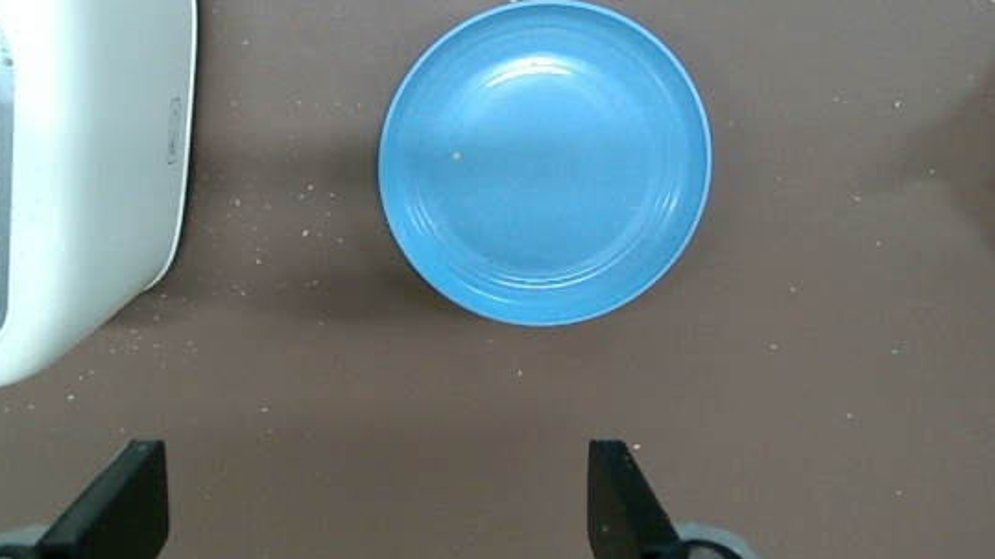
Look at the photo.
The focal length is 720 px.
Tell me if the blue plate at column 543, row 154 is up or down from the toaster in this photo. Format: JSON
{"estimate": "down"}
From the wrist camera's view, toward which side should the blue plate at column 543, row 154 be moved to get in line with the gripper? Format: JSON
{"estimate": "left"}
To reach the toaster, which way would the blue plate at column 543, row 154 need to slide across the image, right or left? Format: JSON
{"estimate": "left"}
